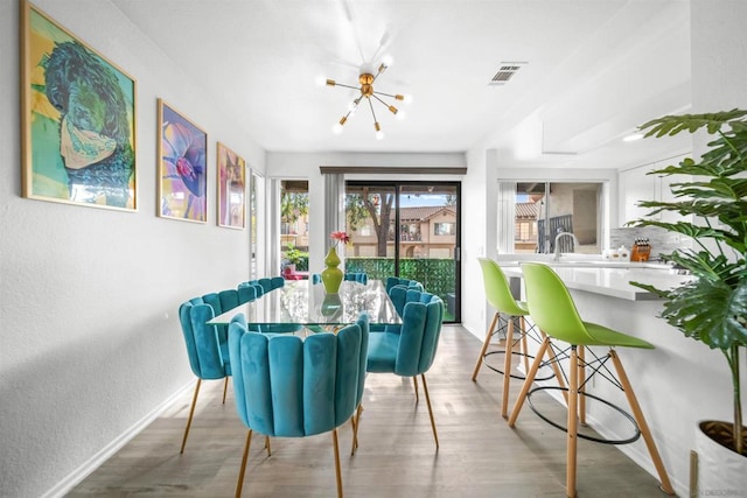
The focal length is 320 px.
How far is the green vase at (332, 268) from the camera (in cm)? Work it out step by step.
Edge pixels: (332, 246), (332, 294)
Physical size ≈ 36.2 cm
Size in pixels = 294 - 246 = 48 px
Depth = focal length · physical size / size in pixels = 320 · 36.2 / 48 = 241.3 cm
